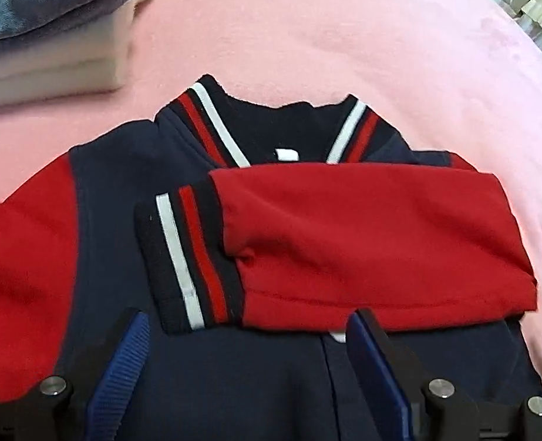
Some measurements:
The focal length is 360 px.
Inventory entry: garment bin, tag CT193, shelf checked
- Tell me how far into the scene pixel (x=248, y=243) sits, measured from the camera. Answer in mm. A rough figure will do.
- Around 170 millimeters.
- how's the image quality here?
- evenly lit, slightly soft
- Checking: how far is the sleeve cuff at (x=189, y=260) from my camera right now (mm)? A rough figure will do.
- Around 166 millimeters.
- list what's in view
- jacket, gripper fingers, pink surface, stacked fabric
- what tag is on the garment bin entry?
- The garment bin is tagged CT193.
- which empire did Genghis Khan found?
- Genghis Khan founded the Mongol Empire.
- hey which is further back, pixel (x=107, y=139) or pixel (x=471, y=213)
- Pixel (x=471, y=213).
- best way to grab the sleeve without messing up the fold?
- Pinch the folded sleeve lightly near its cuff and lift slowly so the layers underneath stay put.
